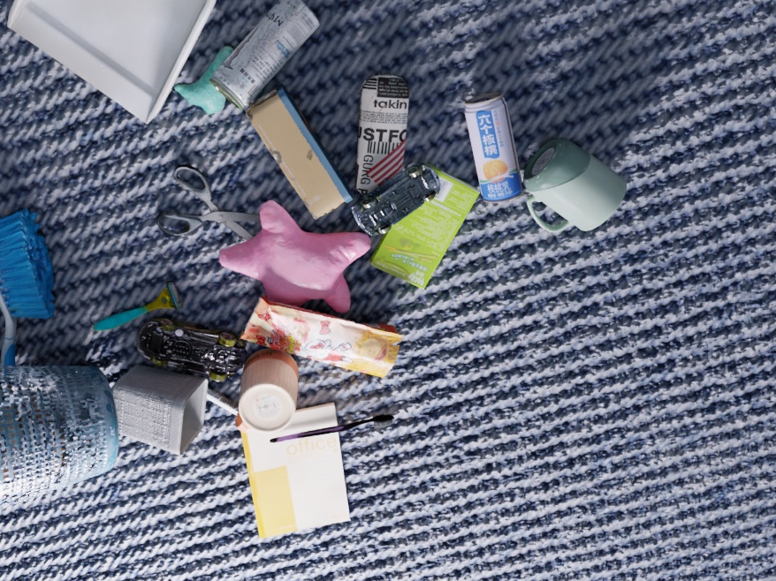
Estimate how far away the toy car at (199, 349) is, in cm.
115.7
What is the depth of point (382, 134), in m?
1.020
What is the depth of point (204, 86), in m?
1.027
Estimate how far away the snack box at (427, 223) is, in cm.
109.9
